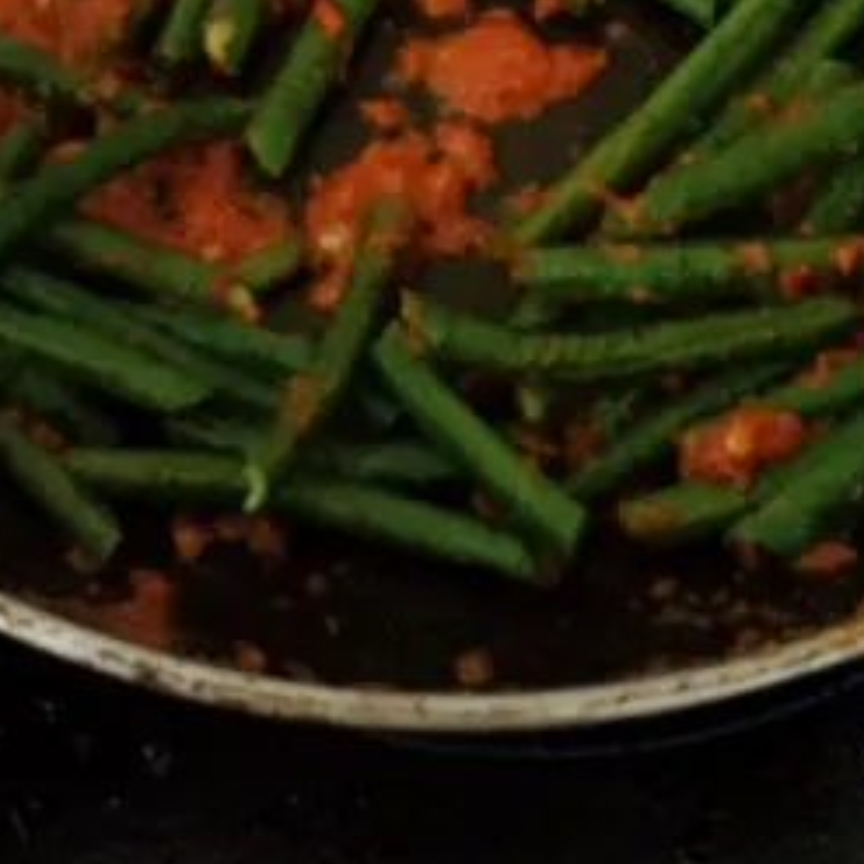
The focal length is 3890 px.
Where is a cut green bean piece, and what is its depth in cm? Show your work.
Location: (306, 505)
Endpoints: (68, 456), (529, 554)
Size in the image = √((529 − 68)² + (554 − 456)²) = 471 px
Physical size ≈ 5.8 cm
Distance from the camera = focal length × physical size ÷ size in the image = 3890 × 5.8 ÷ 471 = 47.9 cm
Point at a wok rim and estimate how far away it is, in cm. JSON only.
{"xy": [428, 704], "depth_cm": 42.8}
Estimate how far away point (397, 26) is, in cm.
53.6
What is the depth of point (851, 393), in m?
0.485
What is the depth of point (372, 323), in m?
0.491
